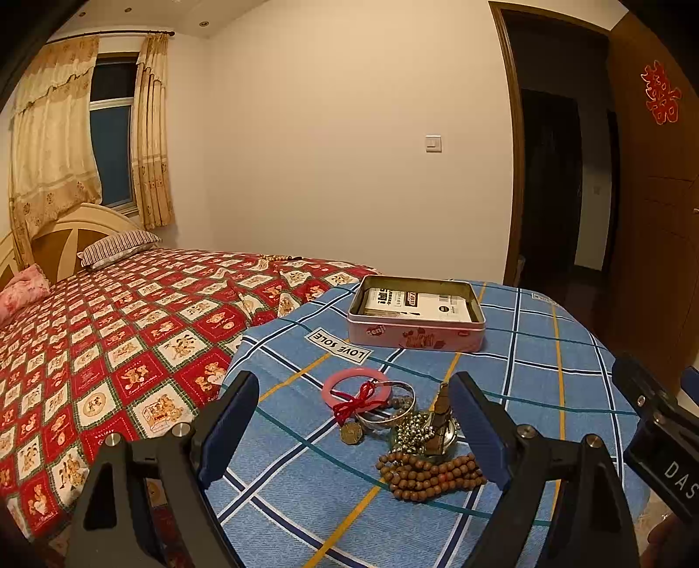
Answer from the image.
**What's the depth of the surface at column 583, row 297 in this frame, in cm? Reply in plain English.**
The depth of the surface at column 583, row 297 is 202.1 centimeters.

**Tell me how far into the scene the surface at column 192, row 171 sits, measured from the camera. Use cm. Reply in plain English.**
Along the camera's viewing axis, the surface at column 192, row 171 is 186.8 centimeters out.

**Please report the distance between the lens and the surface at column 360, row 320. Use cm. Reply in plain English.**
The surface at column 360, row 320 sits 37.2 centimeters from the camera.

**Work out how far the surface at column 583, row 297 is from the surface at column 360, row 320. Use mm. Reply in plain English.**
Going straight from the surface at column 583, row 297 to the surface at column 360, row 320 covers 2893 millimeters.

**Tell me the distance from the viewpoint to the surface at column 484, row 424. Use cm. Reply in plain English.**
The surface at column 484, row 424 appears at a camera distance of 7.5 centimeters.

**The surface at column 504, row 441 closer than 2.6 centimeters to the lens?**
No.

